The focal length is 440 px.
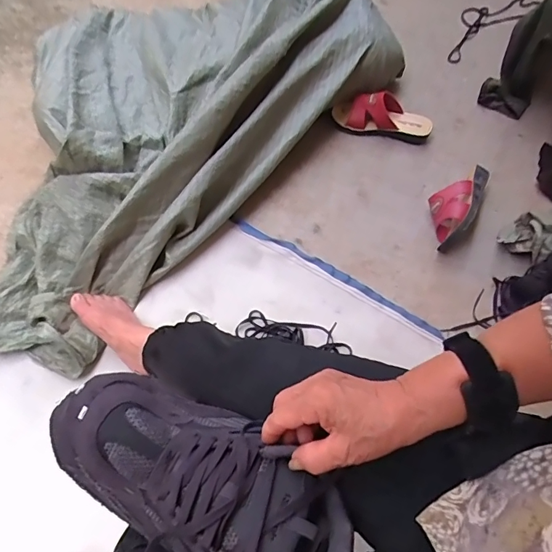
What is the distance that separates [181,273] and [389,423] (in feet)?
2.068

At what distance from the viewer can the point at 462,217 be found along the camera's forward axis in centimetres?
89.1

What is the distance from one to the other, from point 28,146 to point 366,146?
2.593 feet

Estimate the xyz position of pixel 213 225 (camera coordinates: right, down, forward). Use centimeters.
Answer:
(-12.8, -10.3, 90.2)

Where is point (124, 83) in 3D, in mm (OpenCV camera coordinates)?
(-315, -401, 918)

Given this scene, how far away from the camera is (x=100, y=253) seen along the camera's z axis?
80.7 centimetres

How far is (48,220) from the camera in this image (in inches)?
31.94

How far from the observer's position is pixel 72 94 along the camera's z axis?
0.814 meters

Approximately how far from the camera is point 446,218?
0.927 m

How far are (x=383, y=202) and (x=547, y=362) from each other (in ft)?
2.406

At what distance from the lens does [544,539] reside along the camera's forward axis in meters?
0.269

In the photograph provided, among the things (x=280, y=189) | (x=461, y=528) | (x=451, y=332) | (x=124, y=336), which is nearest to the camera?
(x=461, y=528)

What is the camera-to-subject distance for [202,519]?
329 millimetres

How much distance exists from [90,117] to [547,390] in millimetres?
836

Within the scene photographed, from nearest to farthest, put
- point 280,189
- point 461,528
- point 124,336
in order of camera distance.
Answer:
point 461,528 → point 124,336 → point 280,189

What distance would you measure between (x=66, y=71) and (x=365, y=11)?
0.704m

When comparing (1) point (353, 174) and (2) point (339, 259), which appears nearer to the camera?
(2) point (339, 259)

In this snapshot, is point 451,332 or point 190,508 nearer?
point 190,508

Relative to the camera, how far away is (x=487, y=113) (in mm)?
1177

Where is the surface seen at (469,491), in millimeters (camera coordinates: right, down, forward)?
(146, 162, 331)

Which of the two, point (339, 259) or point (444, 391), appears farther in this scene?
point (339, 259)

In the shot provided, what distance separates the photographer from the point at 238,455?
35.2cm

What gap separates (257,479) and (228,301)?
1.701 feet
